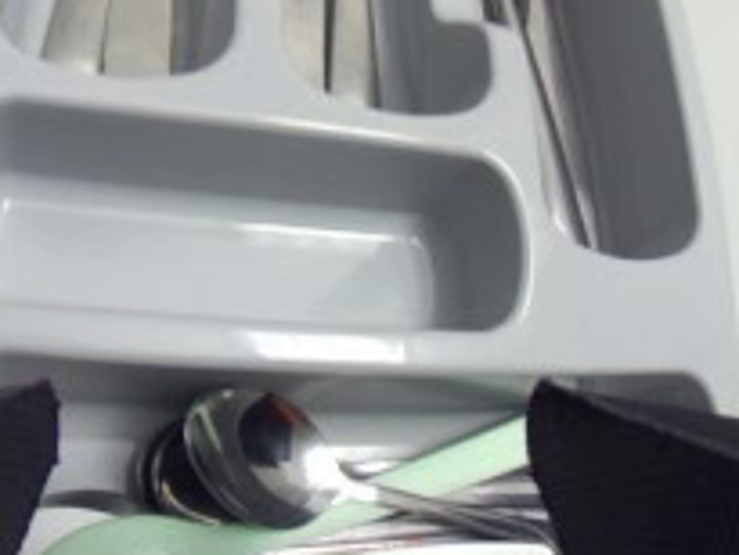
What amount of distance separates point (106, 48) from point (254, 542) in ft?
0.437

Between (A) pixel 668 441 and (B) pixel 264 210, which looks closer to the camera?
(A) pixel 668 441

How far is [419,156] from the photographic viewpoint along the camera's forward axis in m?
0.187

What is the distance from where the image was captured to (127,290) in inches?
7.10

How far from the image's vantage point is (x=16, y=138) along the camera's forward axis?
0.522 ft

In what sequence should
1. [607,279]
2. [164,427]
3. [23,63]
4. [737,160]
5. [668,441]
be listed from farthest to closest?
[737,160] → [607,279] → [164,427] → [23,63] → [668,441]

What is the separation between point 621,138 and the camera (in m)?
0.241

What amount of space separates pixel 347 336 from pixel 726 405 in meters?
0.107

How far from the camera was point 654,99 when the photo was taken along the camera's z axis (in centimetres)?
23.0

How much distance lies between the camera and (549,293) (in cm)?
18.8

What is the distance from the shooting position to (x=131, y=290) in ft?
0.593

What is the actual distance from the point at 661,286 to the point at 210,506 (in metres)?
0.123

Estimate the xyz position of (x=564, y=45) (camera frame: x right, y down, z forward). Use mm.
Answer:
(67, -77, 265)

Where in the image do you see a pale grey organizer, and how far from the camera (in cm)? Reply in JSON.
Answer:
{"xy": [228, 203], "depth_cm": 19.2}

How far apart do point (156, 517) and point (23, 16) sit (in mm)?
133

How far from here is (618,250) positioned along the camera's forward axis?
239mm

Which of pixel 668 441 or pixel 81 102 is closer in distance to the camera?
pixel 668 441

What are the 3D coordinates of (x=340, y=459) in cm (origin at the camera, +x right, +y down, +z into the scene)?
(-0.6, 4.3, 19.2)
